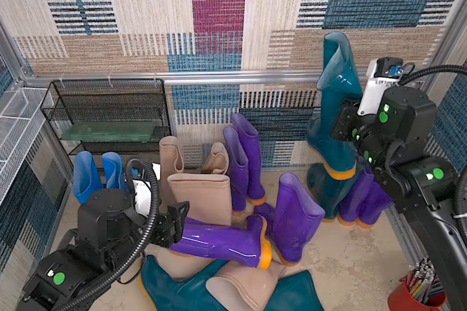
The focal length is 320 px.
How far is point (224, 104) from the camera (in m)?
1.057
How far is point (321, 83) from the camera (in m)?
0.613
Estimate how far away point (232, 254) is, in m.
0.780
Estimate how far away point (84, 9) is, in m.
0.815
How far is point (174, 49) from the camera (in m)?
0.906
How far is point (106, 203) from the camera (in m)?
0.430
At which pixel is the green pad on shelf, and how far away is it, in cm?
(85, 130), 100.0 cm
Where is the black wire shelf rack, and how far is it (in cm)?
(128, 118), 109.5 cm
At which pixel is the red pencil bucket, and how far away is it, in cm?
(400, 298), 91.6 cm
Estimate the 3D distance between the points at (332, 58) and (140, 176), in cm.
41.7
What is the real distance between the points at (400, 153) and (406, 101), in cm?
7.0
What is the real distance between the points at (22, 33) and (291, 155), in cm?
92.6
